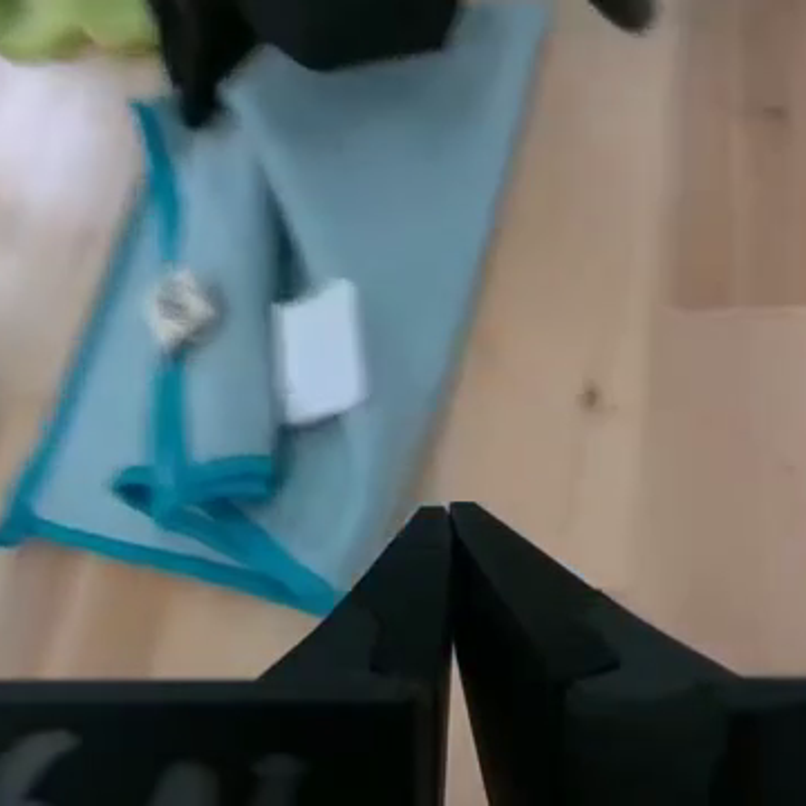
* **the white label measured width:** 0.029 m
* **distance camera to the white label:** 0.222 m
